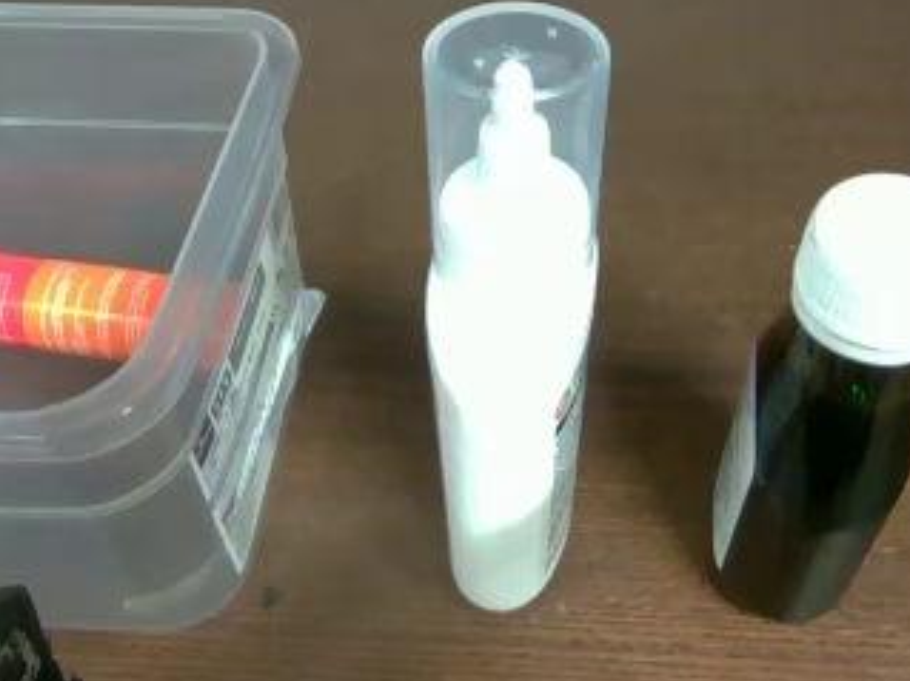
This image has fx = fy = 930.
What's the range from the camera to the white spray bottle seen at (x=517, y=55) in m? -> Around 0.150 meters
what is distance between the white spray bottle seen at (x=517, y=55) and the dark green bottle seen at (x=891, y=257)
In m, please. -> Around 0.071 meters
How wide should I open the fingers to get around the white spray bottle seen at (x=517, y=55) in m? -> Around 0.029 meters
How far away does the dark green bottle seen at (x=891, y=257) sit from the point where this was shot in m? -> Around 0.154 meters
